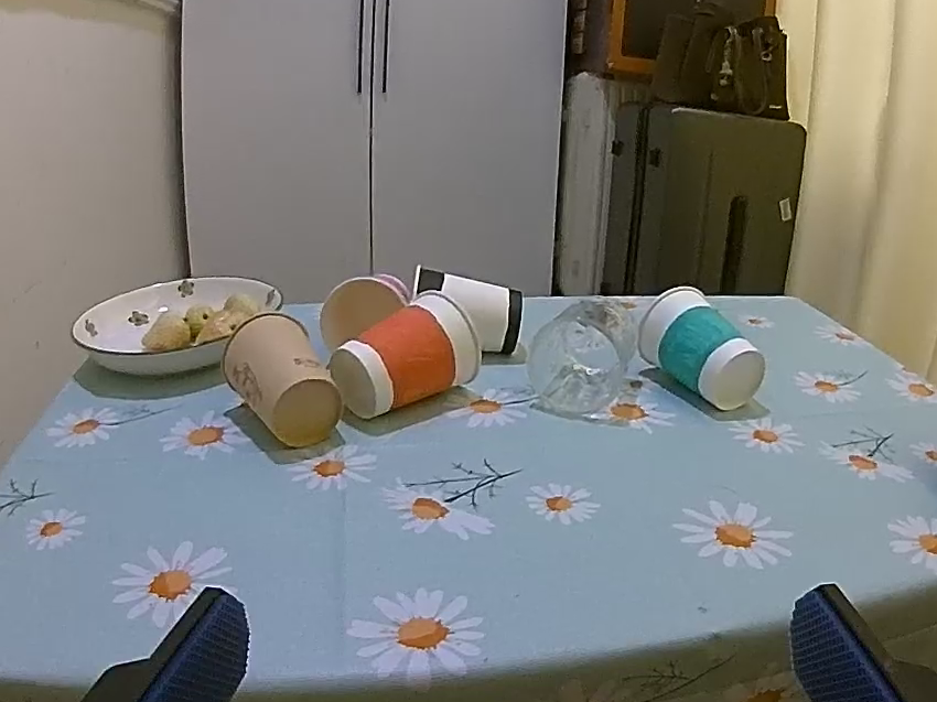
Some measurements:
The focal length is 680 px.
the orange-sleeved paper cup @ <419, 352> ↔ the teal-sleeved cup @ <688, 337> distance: 21 centimetres
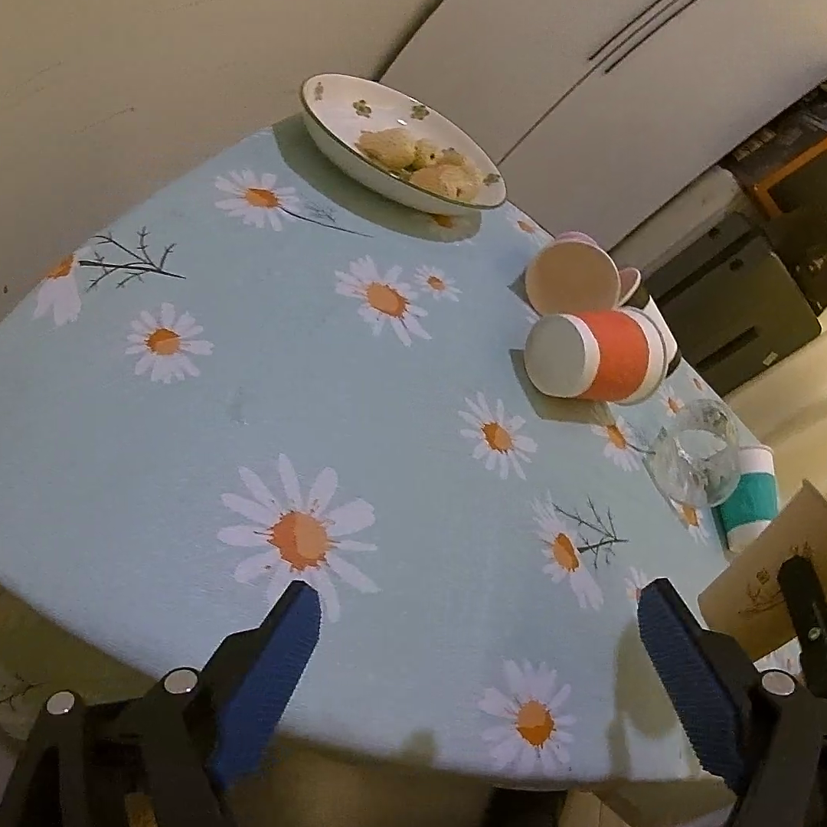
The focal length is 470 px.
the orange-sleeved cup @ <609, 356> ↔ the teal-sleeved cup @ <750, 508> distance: 23 centimetres
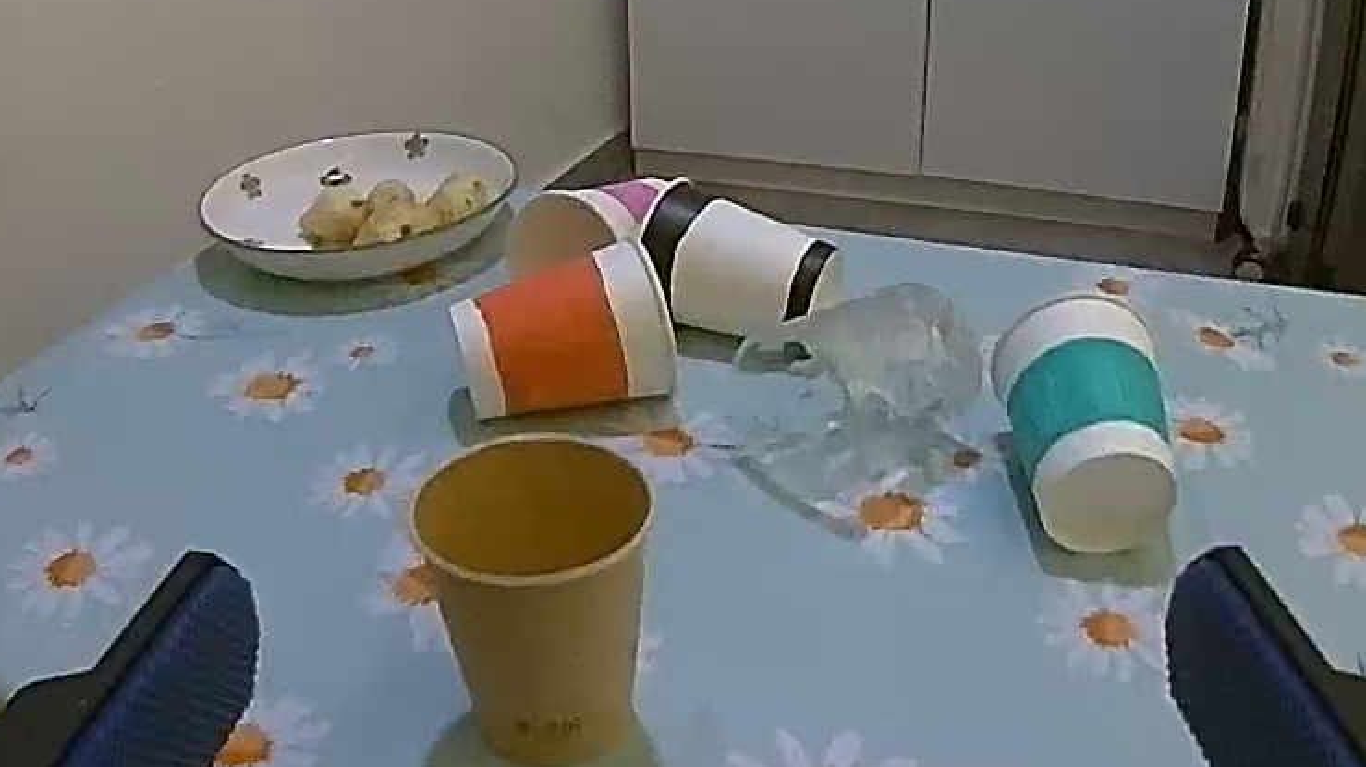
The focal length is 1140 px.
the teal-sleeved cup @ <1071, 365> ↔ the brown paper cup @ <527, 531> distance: 22 centimetres
